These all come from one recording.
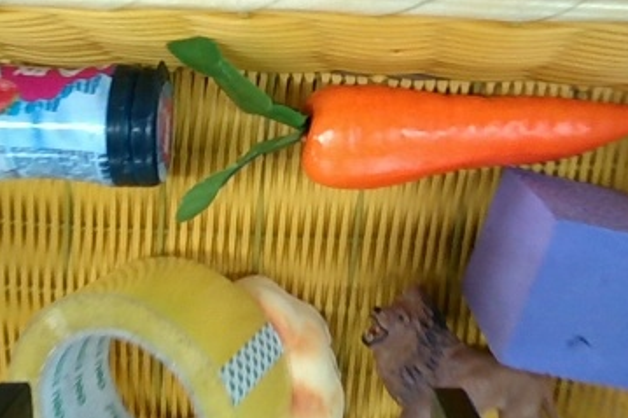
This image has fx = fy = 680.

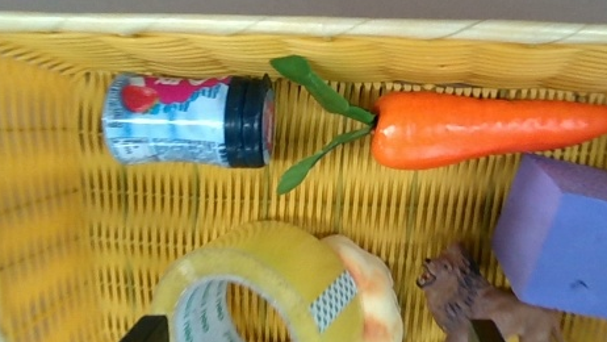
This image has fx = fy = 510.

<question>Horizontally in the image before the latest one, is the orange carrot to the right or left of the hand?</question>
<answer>right</answer>
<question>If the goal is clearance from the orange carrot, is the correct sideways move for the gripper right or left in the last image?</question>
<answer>left</answer>
